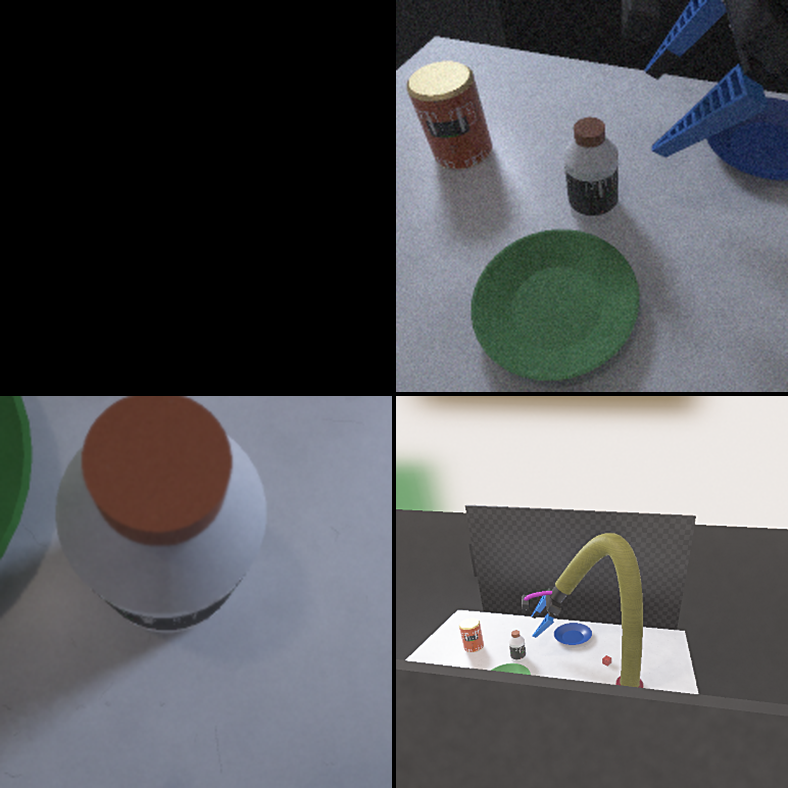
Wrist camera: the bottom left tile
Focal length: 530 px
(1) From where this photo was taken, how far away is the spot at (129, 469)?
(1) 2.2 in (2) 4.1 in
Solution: (2) 4.1 in
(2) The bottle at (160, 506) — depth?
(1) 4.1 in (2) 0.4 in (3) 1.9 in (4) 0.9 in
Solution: (1) 4.1 in
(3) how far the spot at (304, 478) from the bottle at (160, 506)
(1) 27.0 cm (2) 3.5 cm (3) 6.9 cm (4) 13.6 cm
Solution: (4) 13.6 cm
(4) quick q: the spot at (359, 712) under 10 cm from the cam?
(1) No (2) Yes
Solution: (1) No
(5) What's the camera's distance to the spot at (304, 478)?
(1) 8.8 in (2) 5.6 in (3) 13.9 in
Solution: (1) 8.8 in
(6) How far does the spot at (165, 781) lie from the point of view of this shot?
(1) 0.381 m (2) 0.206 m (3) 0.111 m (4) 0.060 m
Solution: (2) 0.206 m
